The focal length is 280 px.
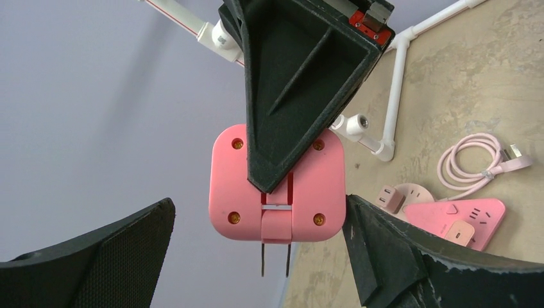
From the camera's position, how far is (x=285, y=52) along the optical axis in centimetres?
13.6

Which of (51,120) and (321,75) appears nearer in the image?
(321,75)

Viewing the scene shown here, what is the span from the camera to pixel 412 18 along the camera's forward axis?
2.531 ft

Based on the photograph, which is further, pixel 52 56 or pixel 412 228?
pixel 52 56

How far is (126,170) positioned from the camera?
0.61 meters

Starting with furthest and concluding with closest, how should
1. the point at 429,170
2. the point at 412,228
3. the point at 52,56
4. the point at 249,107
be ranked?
the point at 52,56
the point at 429,170
the point at 249,107
the point at 412,228

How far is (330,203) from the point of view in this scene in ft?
0.43

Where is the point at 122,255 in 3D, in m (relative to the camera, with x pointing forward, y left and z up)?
(0.095, 0.054, -0.034)

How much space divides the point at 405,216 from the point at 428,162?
0.434 feet

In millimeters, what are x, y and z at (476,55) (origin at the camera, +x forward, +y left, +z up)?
(565, -416, 209)

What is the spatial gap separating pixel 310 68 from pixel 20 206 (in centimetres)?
64.2

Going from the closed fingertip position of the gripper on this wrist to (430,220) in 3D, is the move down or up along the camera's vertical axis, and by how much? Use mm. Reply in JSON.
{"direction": "down", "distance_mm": 78}

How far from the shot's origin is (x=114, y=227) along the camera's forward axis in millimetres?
101

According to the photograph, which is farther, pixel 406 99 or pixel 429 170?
pixel 406 99

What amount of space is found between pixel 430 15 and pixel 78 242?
0.91 meters

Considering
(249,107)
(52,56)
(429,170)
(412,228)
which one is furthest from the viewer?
(52,56)

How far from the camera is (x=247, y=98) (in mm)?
133

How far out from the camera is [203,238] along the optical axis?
2.184 feet

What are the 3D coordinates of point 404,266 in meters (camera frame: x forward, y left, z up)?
(0.088, -0.041, -0.035)

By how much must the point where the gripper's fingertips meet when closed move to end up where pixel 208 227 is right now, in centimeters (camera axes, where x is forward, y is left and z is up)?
(53.0, 15.8, -15.1)

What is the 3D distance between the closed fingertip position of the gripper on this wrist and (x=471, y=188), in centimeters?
45.3

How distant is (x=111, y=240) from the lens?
0.293 feet

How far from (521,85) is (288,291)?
657mm

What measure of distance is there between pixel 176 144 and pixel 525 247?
2.207 feet

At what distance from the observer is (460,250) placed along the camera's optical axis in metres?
0.08

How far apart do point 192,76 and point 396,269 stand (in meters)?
0.72

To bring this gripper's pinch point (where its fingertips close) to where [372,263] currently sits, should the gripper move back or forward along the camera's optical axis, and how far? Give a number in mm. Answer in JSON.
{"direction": "back", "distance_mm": 33}
